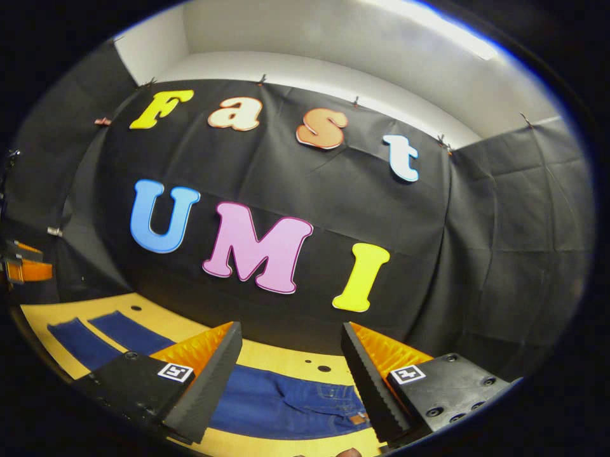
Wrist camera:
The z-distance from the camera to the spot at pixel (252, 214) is 0.729m.
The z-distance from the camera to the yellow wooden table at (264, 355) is 0.616m.
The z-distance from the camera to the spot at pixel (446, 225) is 0.812m.
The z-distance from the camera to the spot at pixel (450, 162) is 0.864m.
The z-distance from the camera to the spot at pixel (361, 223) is 0.763m.
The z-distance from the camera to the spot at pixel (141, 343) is 0.392m.
